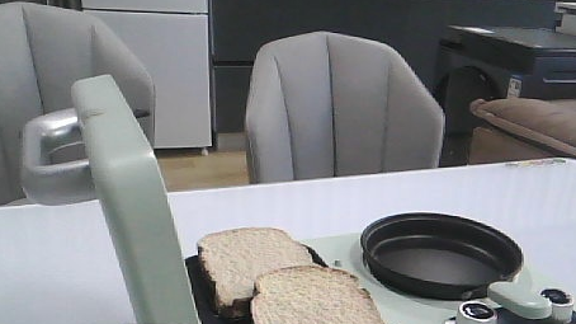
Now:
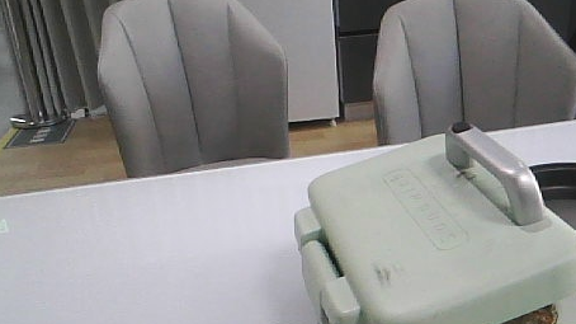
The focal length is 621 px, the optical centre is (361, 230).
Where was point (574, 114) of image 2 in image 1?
[437, 162]
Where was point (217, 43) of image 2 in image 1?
[78, 65]
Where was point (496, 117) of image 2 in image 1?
[366, 161]
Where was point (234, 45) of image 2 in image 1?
[97, 67]
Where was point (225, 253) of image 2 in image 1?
[70, 297]
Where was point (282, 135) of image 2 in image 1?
hidden
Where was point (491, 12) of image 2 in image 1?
[363, 59]
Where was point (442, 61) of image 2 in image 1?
[315, 102]
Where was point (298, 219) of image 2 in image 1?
hidden
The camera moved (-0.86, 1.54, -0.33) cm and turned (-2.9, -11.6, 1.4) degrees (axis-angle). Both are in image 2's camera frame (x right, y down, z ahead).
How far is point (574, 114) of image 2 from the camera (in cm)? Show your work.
In image 1: (437, 162)
Lens distortion: small
Without the rotation = (437, 162) rotated by (2.9, 11.6, -1.4) degrees = (569, 122)
Parallax in y = 122 − 114 = 8 px, too small to triangulate
Depth ≈ 141.6 cm
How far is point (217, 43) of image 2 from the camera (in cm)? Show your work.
In image 1: (78, 65)
Lens distortion: small
Without the rotation = (78, 65) rotated by (2.9, 11.6, -1.4) degrees = (212, 48)
Parallax in x = 212 − 217 = -5 px, too small to triangulate
Depth ≈ 170.5 cm
